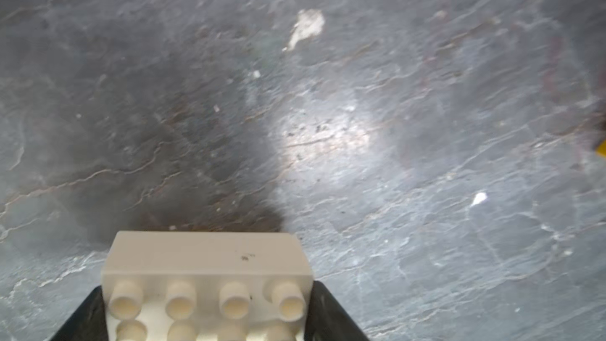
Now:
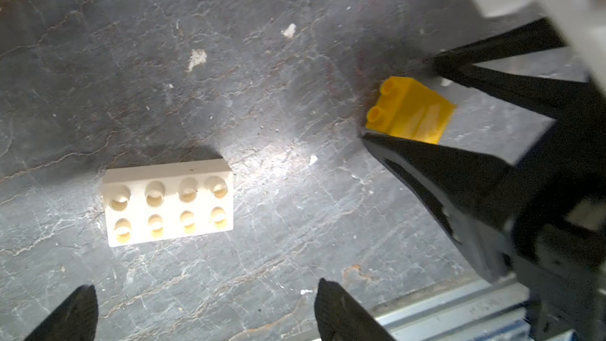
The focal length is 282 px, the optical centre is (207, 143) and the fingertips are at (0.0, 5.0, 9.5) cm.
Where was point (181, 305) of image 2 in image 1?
out of view
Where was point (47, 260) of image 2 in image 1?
[78, 296]
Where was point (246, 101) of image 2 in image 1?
[381, 103]
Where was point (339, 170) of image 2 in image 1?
[521, 217]
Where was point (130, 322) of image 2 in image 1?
out of view
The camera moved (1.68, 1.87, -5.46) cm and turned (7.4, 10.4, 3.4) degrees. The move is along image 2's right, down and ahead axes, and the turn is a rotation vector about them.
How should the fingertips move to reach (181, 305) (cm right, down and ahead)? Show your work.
In image 1: out of view, so can't triangulate
Depth by eye ≈ 17.8 cm
Right of the camera ≈ -1.6 cm
Down from the camera ≈ 9.5 cm
From the fingertips = (right, down, depth) - fingertips = (-1.6, 9.5, 17.8) - (0.0, 5.0, 9.5) = (-1.6, 4.5, 8.3) cm
Would the fingertips close on that exact spot? no
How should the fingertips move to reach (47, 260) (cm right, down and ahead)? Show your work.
In image 1: (78, 296)
Lens distortion: small
Corrected for the turn = (78, 296) rotated by (-7.4, -10.4, -3.4) degrees = (6, 380)
Disparity in y = 380 - 260 = 120 px
Pixels from centre = 380 - 143 = 237 px
Depth = (focal length · move down - pixels from centre · move ahead) / disparity = (282 · 1.87 - 237 · (-5.46)) / 120 = (527.34 - (-1294.02)) / 120 = 1821.36 / 120 = 15.2 cm
Right of the camera ≈ -8.6 cm
Down from the camera ≈ 5.9 cm
From the fingertips = (right, down, depth) - fingertips = (-8.6, 5.9, 15.2) - (0.0, 5.0, 9.5) = (-8.6, 0.9, 5.7) cm
Would the fingertips close on that exact spot? no
